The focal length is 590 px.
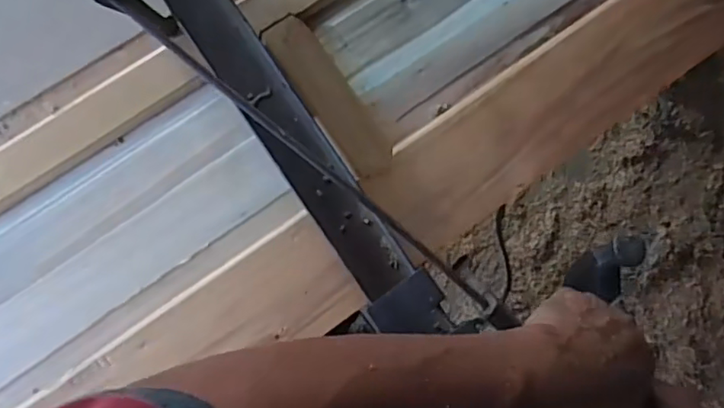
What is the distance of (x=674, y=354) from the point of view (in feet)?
4.293

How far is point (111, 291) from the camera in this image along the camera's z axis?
1.890 ft

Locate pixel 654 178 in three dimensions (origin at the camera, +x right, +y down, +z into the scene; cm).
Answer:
(67.7, -6.0, 131.8)

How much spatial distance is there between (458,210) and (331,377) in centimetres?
32.9

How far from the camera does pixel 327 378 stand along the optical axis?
10.84 inches

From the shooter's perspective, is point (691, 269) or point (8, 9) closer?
point (8, 9)

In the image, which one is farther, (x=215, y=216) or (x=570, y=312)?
(x=215, y=216)

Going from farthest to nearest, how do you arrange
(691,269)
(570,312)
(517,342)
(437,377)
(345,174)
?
(691,269), (345,174), (570,312), (517,342), (437,377)

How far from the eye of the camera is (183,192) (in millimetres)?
583

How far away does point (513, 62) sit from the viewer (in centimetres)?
59.7

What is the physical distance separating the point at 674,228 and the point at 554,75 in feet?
2.946

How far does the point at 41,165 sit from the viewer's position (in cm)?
57.3

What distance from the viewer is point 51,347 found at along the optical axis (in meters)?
0.572

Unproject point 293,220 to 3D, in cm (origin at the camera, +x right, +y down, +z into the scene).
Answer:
(-6.3, 1.4, 56.8)

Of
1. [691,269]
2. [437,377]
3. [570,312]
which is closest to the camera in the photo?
[437,377]

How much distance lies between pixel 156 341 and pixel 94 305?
0.223ft

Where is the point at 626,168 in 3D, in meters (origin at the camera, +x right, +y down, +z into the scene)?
(0.605, -0.082, 1.307)

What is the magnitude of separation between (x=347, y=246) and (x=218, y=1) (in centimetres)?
25.1

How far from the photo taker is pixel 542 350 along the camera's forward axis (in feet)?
1.096

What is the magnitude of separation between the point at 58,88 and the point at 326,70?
0.821 feet

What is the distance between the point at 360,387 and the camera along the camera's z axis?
0.924ft

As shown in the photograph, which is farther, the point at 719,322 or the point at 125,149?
the point at 719,322

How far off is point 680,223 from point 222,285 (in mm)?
1130
